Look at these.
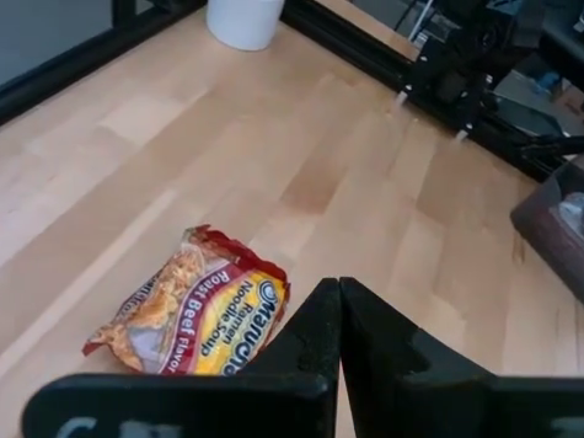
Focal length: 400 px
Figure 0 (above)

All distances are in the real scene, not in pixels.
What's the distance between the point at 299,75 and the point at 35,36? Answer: about 61.4 inches
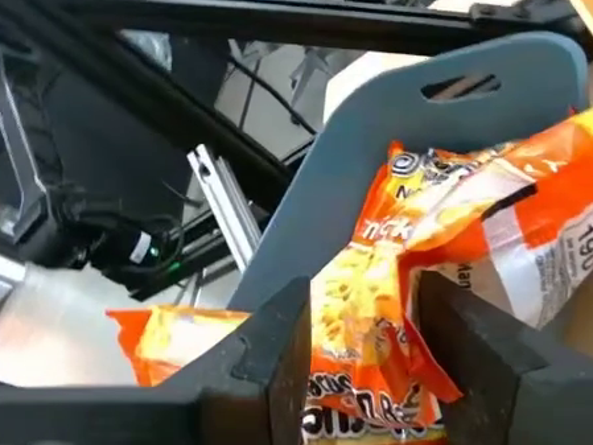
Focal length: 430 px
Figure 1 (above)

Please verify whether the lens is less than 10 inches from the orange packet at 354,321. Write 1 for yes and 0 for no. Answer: 1
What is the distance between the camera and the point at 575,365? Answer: about 2.3 inches
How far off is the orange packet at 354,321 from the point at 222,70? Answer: about 155.7 inches
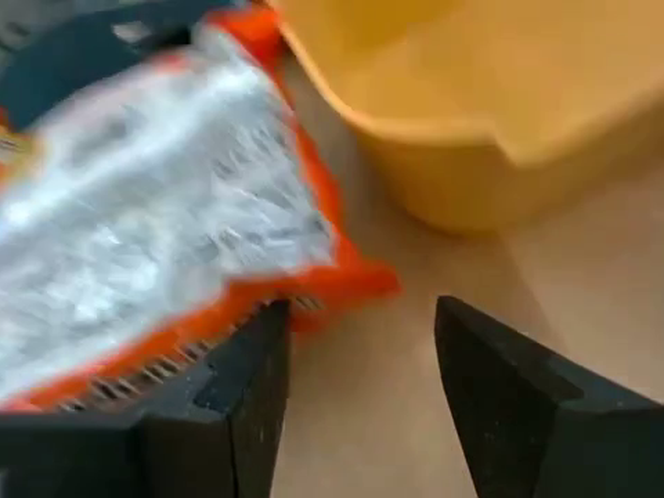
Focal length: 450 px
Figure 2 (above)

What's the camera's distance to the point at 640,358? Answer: about 5.6 inches
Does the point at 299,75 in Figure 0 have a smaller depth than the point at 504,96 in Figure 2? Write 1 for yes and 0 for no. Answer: 0
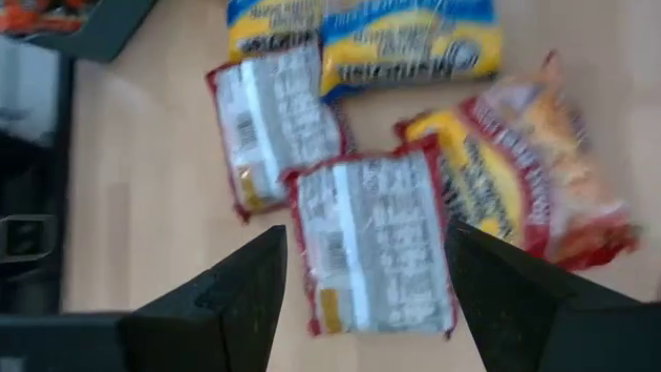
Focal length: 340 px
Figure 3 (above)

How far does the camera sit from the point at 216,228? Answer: about 12.3 inches
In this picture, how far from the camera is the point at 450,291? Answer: about 8.2 inches
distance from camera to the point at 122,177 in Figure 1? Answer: about 98.7 inches
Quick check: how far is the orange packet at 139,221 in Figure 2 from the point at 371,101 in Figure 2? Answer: about 5.7 inches
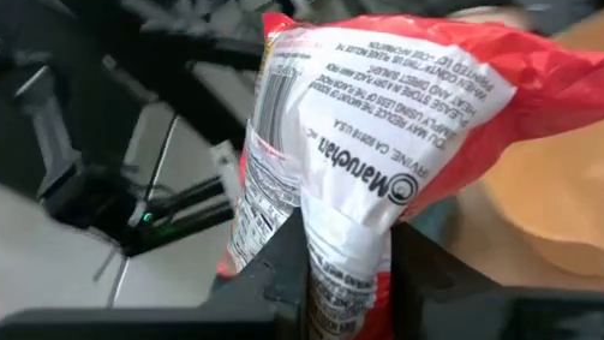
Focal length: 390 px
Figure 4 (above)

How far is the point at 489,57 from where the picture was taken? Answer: about 3.0 inches
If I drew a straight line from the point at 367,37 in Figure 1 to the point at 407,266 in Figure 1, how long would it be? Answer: about 7.4 inches
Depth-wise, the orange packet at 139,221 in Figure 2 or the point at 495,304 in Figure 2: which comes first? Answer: the orange packet at 139,221 in Figure 2
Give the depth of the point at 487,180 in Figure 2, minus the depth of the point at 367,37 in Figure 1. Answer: -4.4 inches
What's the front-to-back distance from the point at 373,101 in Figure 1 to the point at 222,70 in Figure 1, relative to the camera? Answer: about 138.6 inches
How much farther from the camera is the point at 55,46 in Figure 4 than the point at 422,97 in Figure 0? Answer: 78.8 inches
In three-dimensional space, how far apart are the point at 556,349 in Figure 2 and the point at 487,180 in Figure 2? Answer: about 2.5 inches
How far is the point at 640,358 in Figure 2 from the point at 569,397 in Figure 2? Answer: about 4.0 inches
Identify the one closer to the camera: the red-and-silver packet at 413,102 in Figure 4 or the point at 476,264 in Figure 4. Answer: the red-and-silver packet at 413,102 in Figure 4
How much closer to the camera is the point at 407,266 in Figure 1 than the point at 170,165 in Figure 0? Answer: 11.6 inches
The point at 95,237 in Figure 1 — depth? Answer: about 18.9 inches
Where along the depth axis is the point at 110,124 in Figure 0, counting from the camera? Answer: about 15.7 inches
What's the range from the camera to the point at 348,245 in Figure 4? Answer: about 2.9 inches
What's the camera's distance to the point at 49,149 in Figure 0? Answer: about 14.2 inches
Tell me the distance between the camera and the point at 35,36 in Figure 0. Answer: about 62.6 inches
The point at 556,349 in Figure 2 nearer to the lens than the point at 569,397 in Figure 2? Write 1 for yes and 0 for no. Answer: 0
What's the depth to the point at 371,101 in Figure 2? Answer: about 9.0 inches
